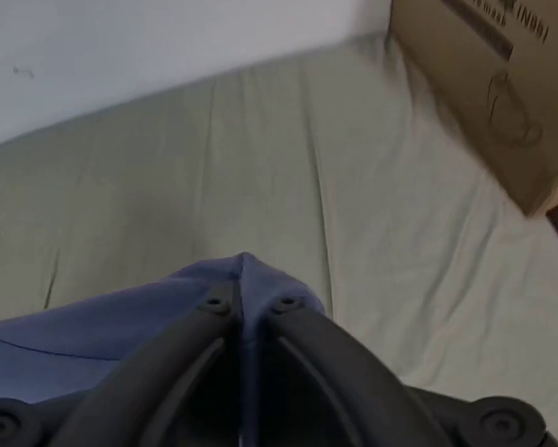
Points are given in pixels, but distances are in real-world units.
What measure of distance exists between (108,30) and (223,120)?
322 mm

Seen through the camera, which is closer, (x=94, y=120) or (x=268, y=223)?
(x=268, y=223)

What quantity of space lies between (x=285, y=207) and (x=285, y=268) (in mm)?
108

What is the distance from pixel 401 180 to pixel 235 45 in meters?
0.480

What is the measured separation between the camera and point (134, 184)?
2.145 ft

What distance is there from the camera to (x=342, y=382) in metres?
0.070

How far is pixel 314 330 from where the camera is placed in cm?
8.8

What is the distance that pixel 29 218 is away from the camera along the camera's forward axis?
63.1 cm

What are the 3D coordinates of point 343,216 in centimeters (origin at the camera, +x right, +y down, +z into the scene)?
(10.7, -0.9, 59.3)

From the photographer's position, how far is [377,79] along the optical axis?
73.5 centimetres

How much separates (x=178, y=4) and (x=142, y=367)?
29.31 inches

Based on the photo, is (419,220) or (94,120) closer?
(419,220)

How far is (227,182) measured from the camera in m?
0.640

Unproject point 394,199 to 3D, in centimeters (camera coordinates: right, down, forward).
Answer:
(19.9, -3.5, 59.8)

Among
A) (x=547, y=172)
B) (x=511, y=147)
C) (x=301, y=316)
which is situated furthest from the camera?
(x=511, y=147)

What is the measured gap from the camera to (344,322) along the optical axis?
0.514 m

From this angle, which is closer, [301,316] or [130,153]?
[301,316]

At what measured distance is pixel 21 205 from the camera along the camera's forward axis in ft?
2.126

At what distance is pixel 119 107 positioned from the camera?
30.08 inches

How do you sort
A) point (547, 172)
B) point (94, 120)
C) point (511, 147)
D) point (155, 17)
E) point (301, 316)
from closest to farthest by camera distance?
point (301, 316)
point (547, 172)
point (511, 147)
point (155, 17)
point (94, 120)

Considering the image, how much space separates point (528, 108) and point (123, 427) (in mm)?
641

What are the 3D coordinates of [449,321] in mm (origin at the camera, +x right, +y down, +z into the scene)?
(255, 157, 498)

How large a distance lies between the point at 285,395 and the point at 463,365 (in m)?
0.496
